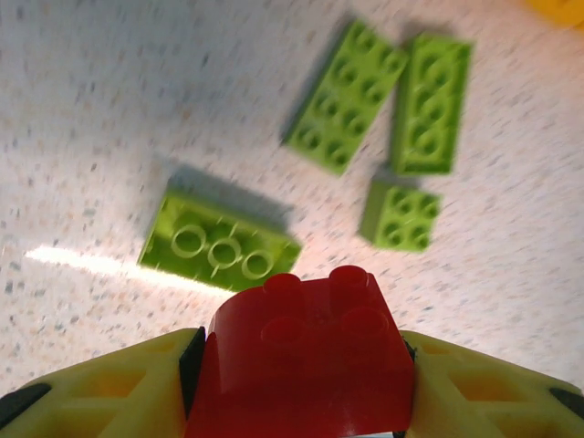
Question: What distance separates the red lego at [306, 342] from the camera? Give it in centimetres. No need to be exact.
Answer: 8

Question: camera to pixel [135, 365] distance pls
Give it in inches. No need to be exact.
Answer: 3

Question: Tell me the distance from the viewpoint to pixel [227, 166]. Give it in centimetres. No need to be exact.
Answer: 16

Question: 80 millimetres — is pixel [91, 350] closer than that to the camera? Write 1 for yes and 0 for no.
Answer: 0

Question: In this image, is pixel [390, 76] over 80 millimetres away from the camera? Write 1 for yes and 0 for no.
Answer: 1

